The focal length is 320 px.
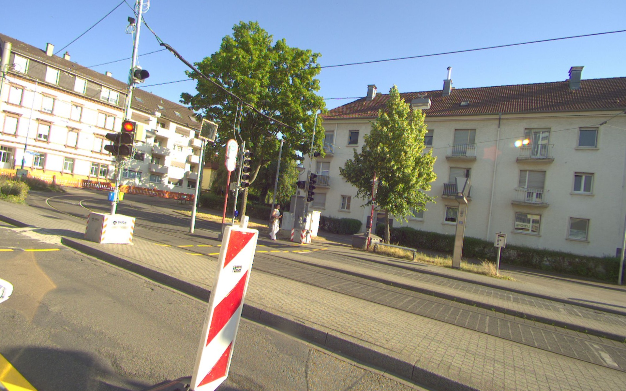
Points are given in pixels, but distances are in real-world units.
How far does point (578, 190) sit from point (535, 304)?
56.6 feet

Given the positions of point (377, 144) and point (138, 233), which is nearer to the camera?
point (138, 233)

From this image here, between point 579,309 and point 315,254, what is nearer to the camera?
point 579,309

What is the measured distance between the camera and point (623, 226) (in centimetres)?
2016

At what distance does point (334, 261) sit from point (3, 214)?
10.1 metres

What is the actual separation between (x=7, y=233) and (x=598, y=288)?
21183mm

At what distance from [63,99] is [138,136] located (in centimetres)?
4360

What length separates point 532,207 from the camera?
72.5 ft

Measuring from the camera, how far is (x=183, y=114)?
5677cm

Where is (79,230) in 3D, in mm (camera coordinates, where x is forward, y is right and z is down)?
(8643, -6303, 684)

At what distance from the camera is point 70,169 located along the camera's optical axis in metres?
41.5

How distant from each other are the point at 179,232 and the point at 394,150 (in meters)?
9.49

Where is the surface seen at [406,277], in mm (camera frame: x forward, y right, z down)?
(10112, 2888, 2214)

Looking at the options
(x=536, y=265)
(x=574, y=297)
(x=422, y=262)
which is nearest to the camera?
(x=574, y=297)

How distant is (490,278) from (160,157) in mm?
52404

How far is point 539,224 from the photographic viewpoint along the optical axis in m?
22.0

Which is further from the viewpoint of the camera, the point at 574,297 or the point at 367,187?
the point at 367,187

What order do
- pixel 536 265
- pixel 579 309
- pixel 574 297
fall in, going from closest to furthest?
1. pixel 579 309
2. pixel 574 297
3. pixel 536 265

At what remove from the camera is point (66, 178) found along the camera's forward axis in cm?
3607

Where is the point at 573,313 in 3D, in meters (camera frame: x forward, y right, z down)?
(8.10, 6.53, 2.66)

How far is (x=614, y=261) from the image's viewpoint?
1683 centimetres

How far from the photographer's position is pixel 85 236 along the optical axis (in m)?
7.45

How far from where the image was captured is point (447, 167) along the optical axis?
25.0m
